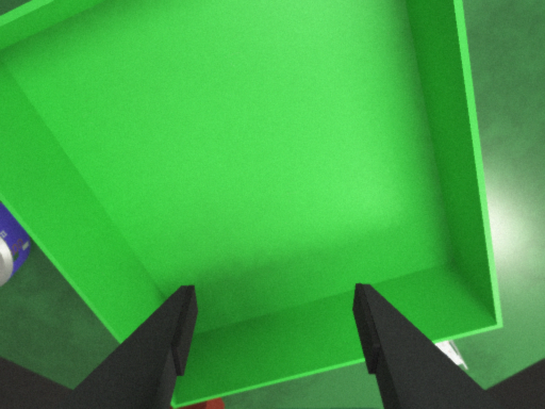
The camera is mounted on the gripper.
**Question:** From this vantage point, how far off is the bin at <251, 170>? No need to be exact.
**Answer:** about 12 inches

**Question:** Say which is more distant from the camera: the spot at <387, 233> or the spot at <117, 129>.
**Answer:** the spot at <387, 233>

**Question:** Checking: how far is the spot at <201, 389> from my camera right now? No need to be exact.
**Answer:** about 13 inches

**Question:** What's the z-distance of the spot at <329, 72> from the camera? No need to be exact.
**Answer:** about 11 inches

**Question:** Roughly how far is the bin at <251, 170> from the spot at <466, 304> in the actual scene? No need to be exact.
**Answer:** about 8 inches

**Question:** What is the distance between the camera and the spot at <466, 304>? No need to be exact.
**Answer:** about 12 inches

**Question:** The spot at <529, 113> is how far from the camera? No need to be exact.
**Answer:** about 11 inches

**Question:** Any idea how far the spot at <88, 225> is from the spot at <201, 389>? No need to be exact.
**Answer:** about 7 inches

